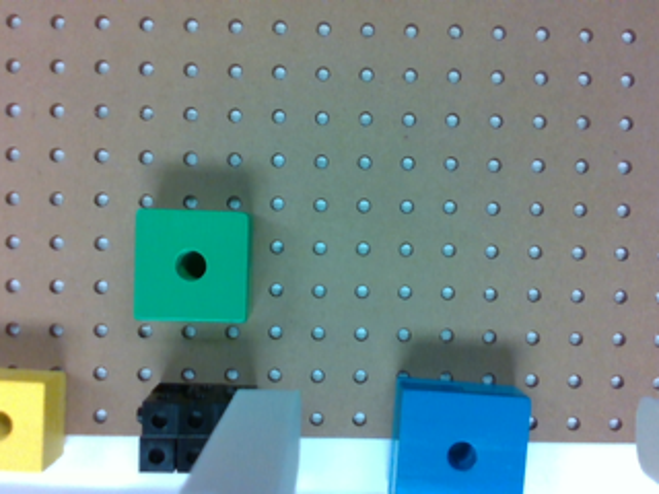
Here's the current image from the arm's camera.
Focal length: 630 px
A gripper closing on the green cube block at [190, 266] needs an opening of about 5.9 cm.
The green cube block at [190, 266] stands 3.2 cm high.
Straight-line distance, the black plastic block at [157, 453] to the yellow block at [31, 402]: 7.4 cm.
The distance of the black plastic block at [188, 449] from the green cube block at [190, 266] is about 9.9 cm.
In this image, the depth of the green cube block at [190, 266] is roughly 36.2 cm.
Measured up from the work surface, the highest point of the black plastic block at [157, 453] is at 3.8 cm.
